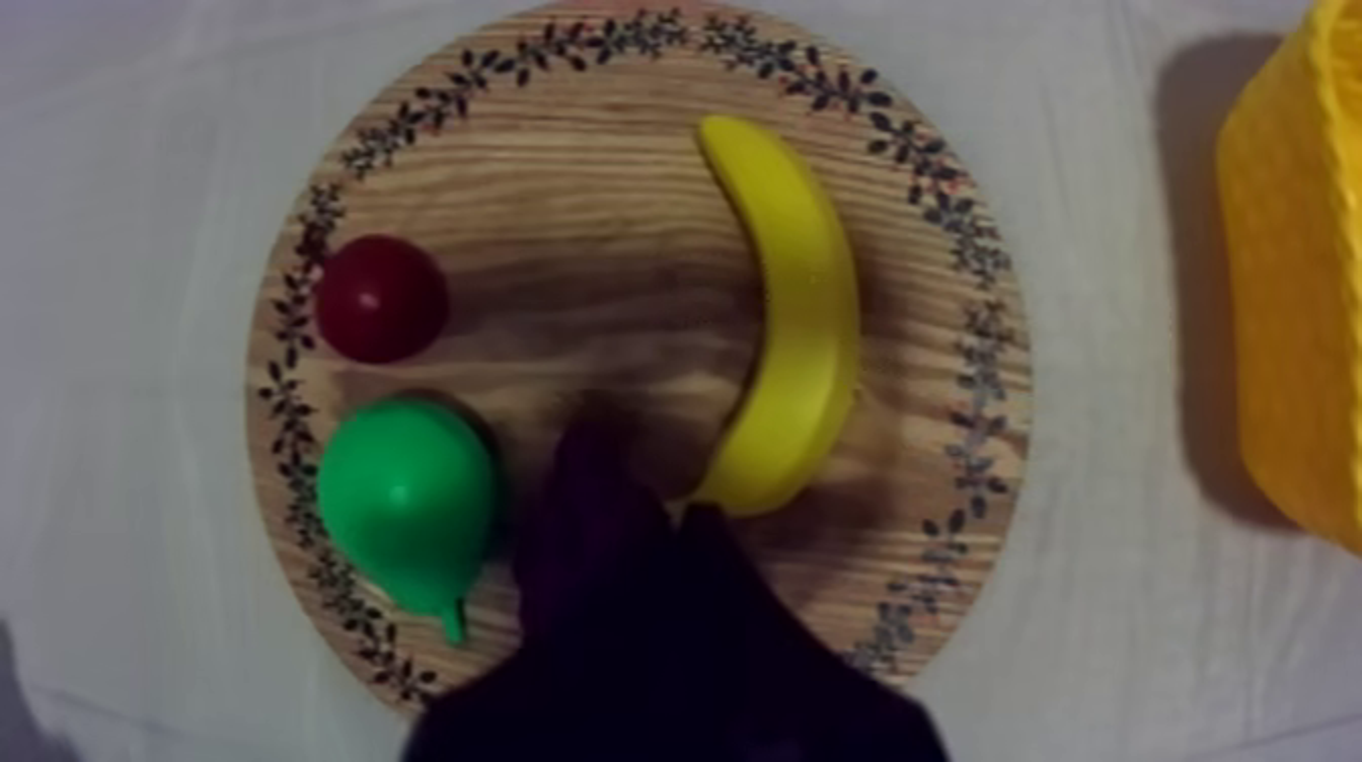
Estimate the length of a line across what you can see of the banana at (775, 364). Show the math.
Actual size ≈ 12.6 cm
Edges: (773, 510), (780, 137)
Apparent size = sqrt((780 - 773)^2 + (510 - 137)^2) = 373 px
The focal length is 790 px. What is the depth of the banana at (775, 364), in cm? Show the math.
Distance = focal length * actual size / apparent size = 790 * 12.6 / 373 = 26.7 cm
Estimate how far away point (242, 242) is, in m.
0.295
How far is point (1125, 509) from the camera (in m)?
0.274
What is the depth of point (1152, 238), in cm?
27.7
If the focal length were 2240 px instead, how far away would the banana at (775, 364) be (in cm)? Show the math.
Distance = focal length * actual size / apparent size = 2240 * 12.6 / 373 = 75.7 cm
